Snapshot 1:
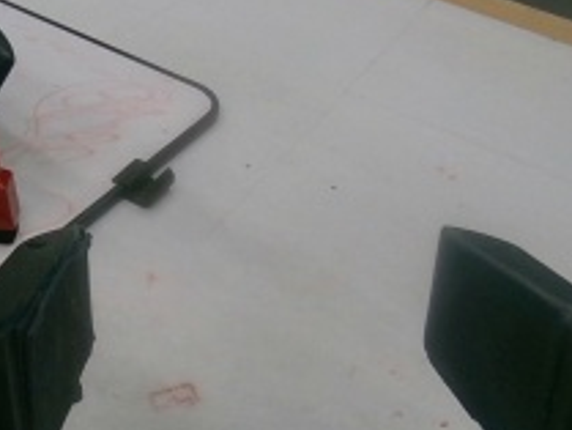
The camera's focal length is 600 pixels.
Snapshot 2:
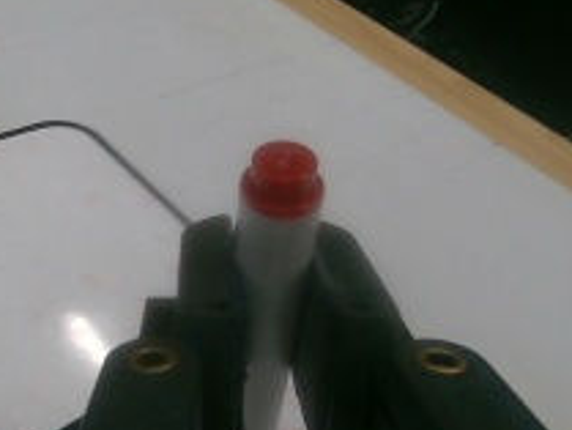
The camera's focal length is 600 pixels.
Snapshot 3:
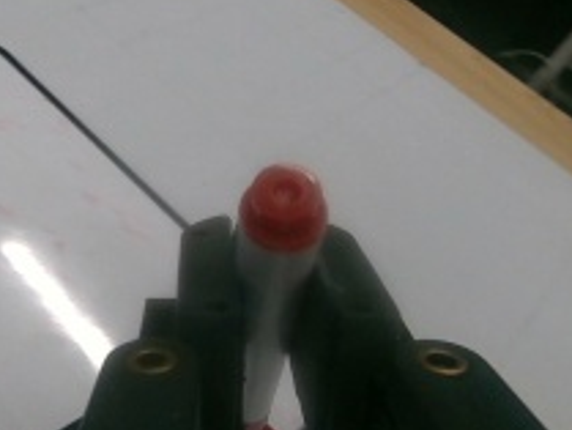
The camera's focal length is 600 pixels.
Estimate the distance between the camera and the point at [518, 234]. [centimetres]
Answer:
28.7 centimeters
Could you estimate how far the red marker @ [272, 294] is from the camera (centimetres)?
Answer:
9.1 centimeters
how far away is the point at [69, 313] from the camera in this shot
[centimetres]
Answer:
17.4 centimeters
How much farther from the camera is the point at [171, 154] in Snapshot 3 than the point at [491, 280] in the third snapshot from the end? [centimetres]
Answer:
14.6 centimeters
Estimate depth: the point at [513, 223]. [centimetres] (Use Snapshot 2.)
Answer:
30.4 centimeters
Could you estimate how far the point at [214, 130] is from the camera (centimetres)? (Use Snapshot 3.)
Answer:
25.7 centimeters
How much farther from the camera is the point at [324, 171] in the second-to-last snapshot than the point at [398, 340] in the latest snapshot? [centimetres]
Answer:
21.2 centimeters
